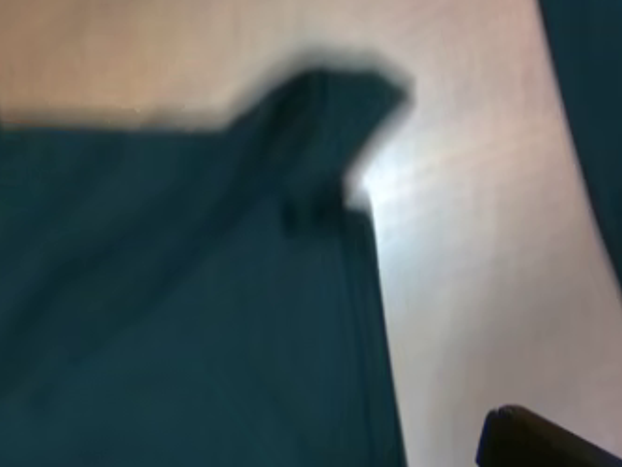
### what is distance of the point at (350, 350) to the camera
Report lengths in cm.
41.2 cm.

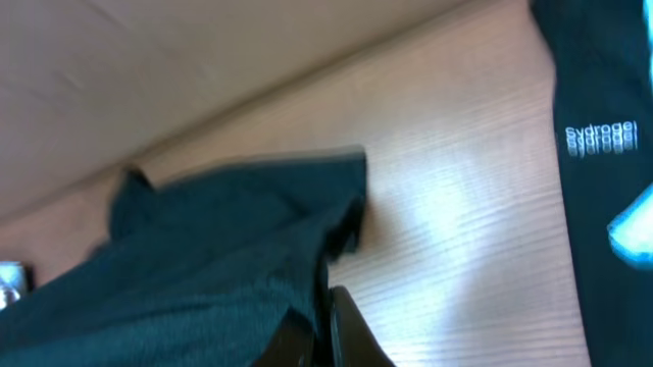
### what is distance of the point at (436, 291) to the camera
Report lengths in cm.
37.9 cm.

